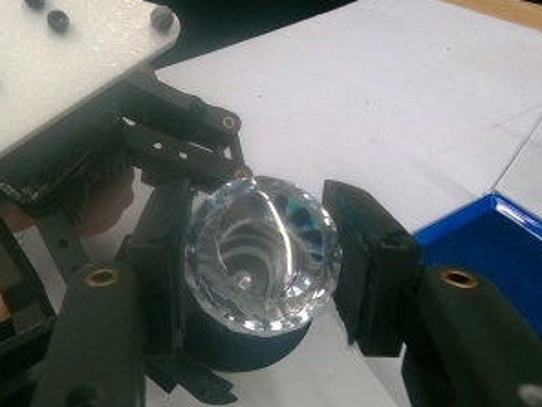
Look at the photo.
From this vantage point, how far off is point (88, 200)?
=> 15.4 cm.
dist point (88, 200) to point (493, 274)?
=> 19.0 cm.
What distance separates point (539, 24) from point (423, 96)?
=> 20.8 cm.
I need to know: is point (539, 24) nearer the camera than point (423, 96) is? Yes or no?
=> No.
